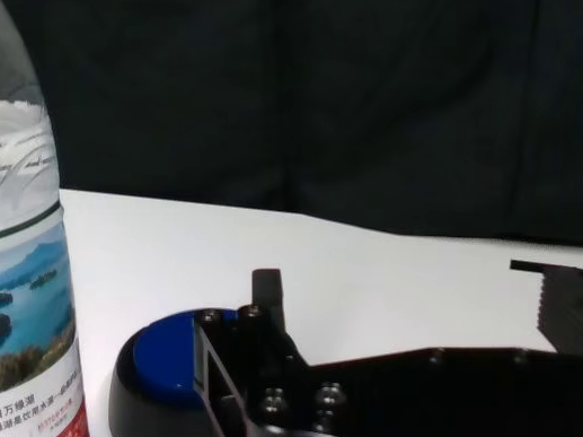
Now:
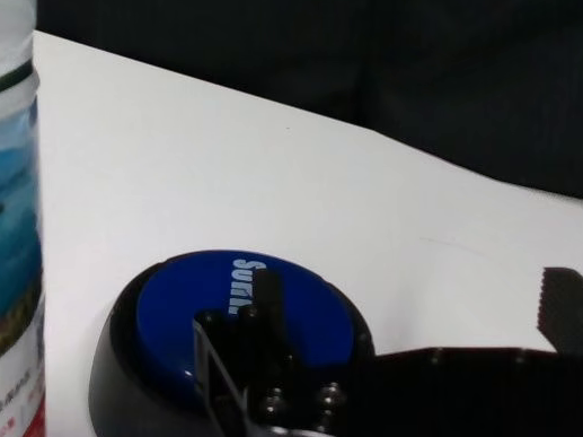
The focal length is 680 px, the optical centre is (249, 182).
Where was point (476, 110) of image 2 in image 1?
[371, 183]
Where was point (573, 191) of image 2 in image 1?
[456, 231]
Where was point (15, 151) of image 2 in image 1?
[58, 243]
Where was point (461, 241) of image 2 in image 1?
[372, 282]
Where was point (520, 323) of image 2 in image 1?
[415, 330]
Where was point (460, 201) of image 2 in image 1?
[371, 254]
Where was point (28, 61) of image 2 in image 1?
[58, 200]
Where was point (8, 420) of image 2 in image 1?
[68, 399]
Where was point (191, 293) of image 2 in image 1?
[168, 338]
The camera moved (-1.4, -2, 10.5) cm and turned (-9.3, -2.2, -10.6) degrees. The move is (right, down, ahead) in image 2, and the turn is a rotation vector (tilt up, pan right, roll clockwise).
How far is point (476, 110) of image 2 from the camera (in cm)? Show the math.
Same point in image 1: (371, 183)
Lens distortion: small
With the camera's turn undone = (371, 183) rotated by (9.3, 2.2, 10.6) degrees = (407, 97)
Disparity in x = 407 - 476 = -69 px
Pixels from centre = 407 - 249 = 158 px
Depth = (focal length * move right - pixels from centre * move ahead) / disparity = (680 * (-1.4) - 158 * 10.5) / (-69) = (-952 - 1659) / (-69) = -2611 / (-69) = 37.8 cm
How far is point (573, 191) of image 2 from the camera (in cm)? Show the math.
Same point in image 1: (456, 231)
Lens distortion: small
With the camera's turn undone = (456, 231) rotated by (9.3, 2.2, 10.6) degrees = (482, 161)
Disparity in x = 482 - 573 = -91 px
Pixels from centre = 482 - 249 = 233 px
Depth = (focal length * move right - pixels from centre * move ahead) / disparity = (680 * (-1.4) - 233 * 10.5) / (-91) = (-952 - 2446.5) / (-91) = -3398.5 / (-91) = 37.3 cm
